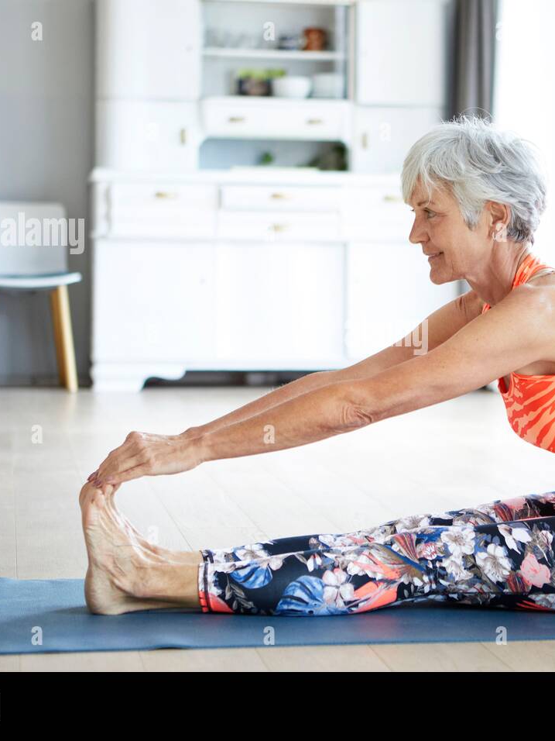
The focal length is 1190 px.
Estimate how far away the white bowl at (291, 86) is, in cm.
619.9
